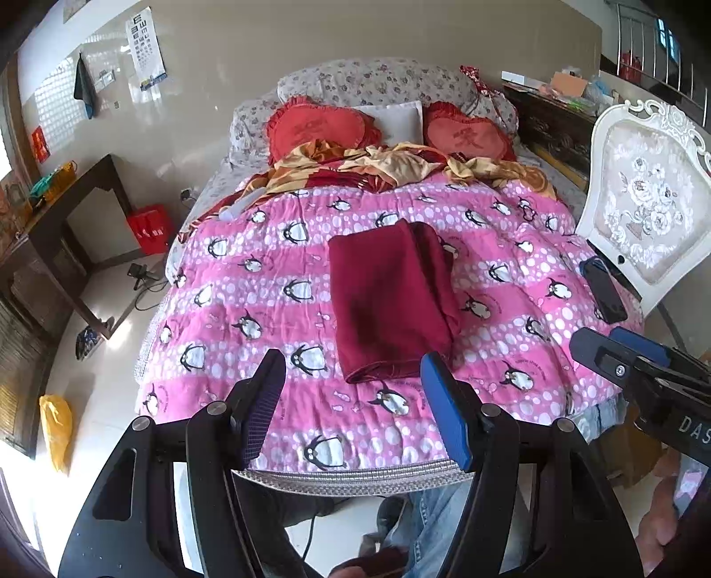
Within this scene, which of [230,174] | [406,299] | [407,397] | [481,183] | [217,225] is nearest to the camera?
[407,397]

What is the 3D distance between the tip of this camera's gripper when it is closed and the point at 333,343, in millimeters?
286

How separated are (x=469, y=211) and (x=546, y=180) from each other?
1.274 feet

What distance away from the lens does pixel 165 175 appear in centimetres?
126.1

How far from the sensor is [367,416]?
33.4 centimetres

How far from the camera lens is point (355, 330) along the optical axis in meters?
0.365

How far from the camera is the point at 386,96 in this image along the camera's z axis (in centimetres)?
91.3

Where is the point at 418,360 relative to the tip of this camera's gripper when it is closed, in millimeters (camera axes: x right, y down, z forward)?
(87, 56, 217)

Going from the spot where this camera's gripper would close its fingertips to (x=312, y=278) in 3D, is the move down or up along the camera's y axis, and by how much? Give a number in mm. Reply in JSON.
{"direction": "up", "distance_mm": 60}

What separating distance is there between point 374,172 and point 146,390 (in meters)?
0.669

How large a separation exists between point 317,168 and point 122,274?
1.721 meters

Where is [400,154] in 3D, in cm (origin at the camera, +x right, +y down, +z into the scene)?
(12.9, -36.5, 66.1)

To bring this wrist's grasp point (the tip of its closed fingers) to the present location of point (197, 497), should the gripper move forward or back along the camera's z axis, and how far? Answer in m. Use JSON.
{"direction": "back", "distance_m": 0.086}

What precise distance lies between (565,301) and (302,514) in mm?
691

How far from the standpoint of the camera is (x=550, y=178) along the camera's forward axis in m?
0.833

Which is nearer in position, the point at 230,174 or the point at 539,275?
the point at 539,275

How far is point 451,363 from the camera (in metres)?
0.368

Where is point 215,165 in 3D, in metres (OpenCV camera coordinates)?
(-0.774, -0.713, 1.296)

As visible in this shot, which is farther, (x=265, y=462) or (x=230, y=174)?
(x=230, y=174)

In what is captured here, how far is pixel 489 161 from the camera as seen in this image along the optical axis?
711mm

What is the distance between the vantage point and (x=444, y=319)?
0.368 meters

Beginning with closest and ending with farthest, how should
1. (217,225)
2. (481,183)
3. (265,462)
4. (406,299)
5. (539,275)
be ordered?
(265,462) < (406,299) < (539,275) < (217,225) < (481,183)

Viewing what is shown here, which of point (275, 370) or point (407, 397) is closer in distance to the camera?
point (275, 370)

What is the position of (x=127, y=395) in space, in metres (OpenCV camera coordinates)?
(-1.045, 0.482, 0.889)

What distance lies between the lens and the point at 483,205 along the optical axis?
0.566 m

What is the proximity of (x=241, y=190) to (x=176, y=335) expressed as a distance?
0.470 meters

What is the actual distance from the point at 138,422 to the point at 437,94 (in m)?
1.310
